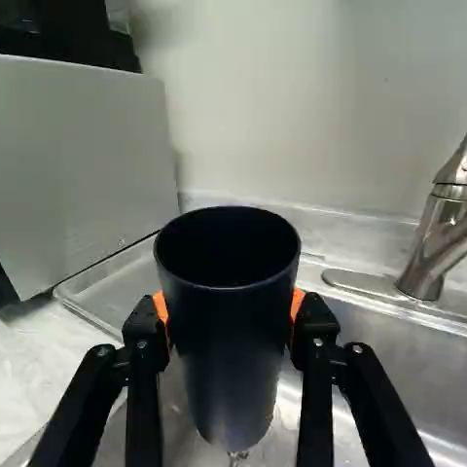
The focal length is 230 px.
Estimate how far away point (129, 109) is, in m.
0.39
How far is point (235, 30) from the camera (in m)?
0.40
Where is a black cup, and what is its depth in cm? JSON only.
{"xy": [226, 258], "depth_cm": 17.0}
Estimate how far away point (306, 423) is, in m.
0.09
